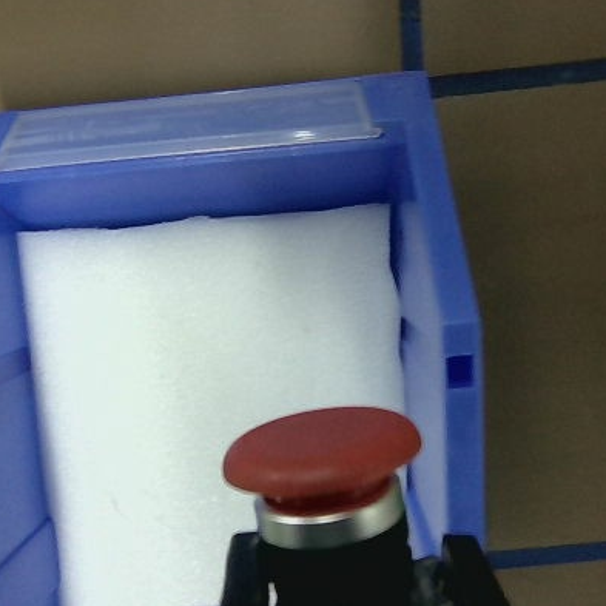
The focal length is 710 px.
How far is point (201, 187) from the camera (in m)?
0.303
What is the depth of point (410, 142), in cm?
27.1
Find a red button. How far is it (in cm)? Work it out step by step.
Position in the image: (324, 461)
Endpoints: (226, 480), (420, 442)
Apparent span = sqrt((420 - 226)^2 + (480 - 442)^2) = 198 px
True span ≈ 4.2 cm
Depth = focal length * true span / apparent span = 710 * 4.2 / 198 = 15.1 cm
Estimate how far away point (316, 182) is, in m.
0.305
